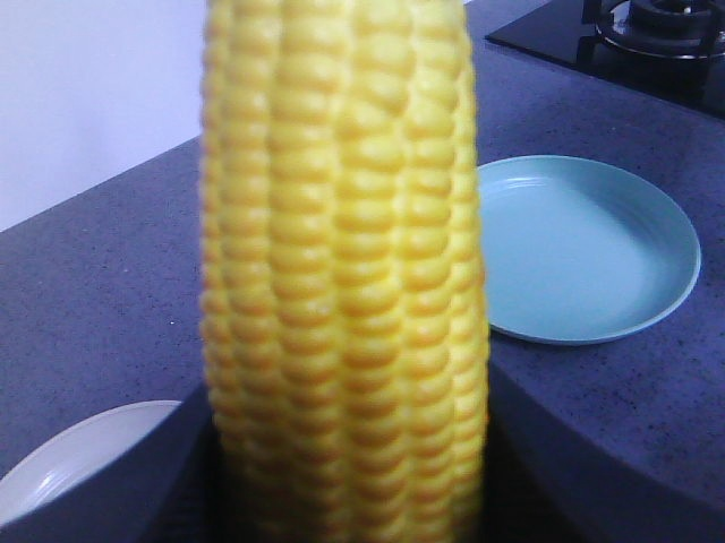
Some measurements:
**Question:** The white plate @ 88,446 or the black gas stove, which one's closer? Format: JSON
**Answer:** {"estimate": "white plate"}

